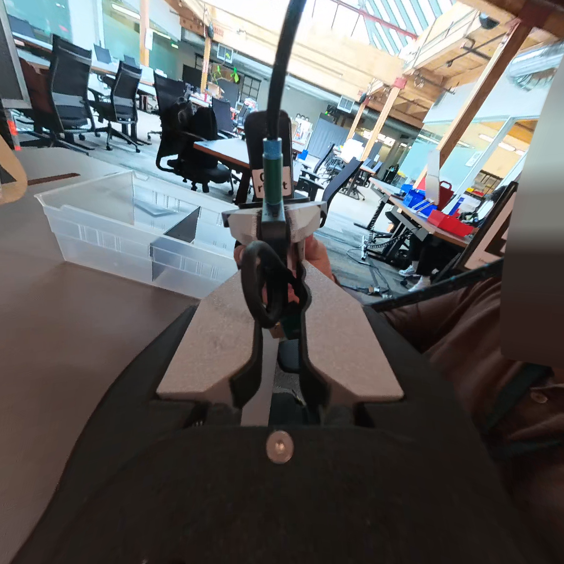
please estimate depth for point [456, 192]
4.95 metres
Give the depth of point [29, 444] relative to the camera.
0.19 metres
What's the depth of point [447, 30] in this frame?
4.40 metres
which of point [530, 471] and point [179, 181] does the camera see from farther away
Point [179, 181]
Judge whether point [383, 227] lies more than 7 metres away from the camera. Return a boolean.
False
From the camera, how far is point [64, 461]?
0.19 metres
